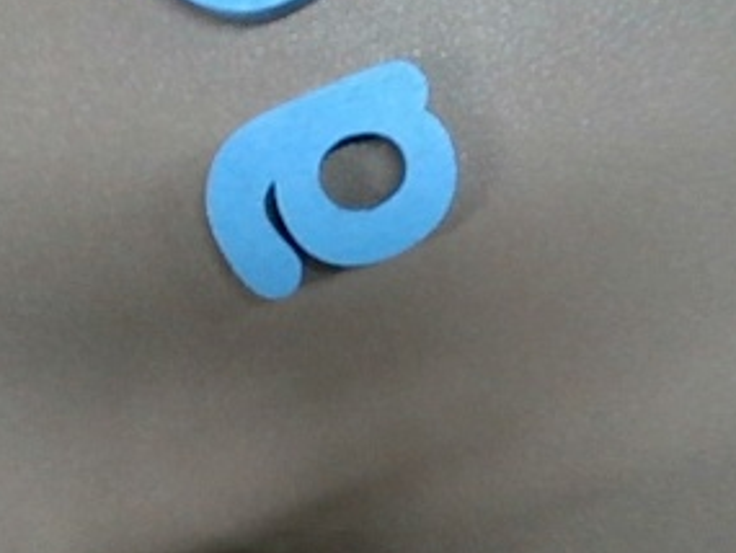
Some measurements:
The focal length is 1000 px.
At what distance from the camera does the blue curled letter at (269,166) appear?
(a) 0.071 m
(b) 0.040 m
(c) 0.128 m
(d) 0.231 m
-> (c)
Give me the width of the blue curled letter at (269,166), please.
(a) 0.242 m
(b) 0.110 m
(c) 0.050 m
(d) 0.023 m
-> (d)
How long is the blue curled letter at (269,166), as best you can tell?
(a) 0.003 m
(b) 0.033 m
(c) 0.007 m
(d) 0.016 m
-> (b)
